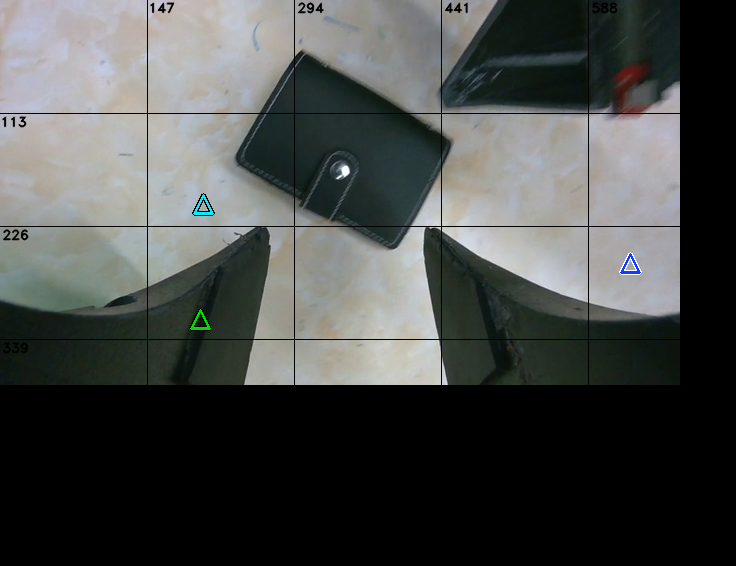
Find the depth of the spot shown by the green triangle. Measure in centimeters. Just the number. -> 8.0
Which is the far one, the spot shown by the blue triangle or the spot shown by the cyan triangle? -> spot shown by the blue triangle
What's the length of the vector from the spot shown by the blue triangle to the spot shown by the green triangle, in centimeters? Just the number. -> 27.7
